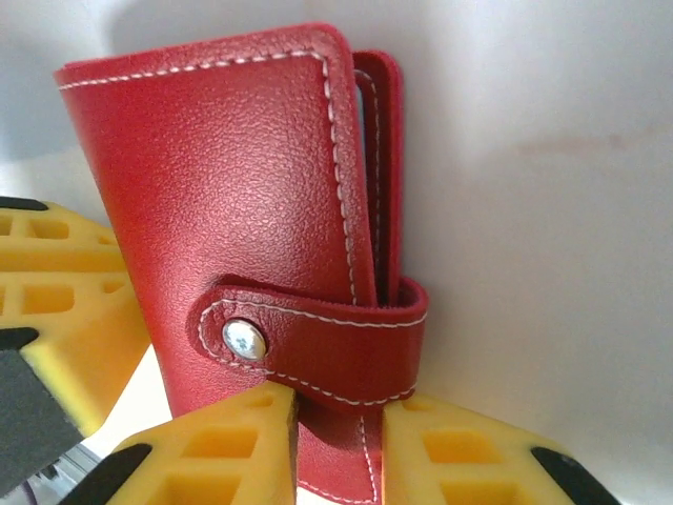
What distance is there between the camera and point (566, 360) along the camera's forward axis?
2.84 inches

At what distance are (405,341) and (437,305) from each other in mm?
14

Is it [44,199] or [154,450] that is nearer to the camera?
[154,450]

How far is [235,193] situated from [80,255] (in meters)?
0.067

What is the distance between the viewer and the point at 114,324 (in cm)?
9.8

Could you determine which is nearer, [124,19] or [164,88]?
[164,88]

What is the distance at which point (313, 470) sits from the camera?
0.312 feet

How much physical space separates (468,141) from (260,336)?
50 millimetres

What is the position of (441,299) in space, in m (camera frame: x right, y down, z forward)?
(0.021, 0.009, 0.080)

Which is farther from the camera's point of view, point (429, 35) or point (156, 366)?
point (156, 366)

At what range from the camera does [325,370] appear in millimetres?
76

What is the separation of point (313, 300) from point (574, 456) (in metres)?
0.059

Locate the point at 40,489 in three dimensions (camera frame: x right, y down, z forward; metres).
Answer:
(-0.244, 0.197, 0.341)

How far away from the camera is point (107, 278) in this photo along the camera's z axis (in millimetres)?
104

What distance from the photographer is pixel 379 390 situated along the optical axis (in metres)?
0.075

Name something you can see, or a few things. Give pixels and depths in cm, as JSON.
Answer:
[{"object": "card holder", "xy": [232, 179], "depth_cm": 6.9}]

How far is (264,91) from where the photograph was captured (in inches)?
2.37

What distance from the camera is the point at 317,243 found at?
0.223ft
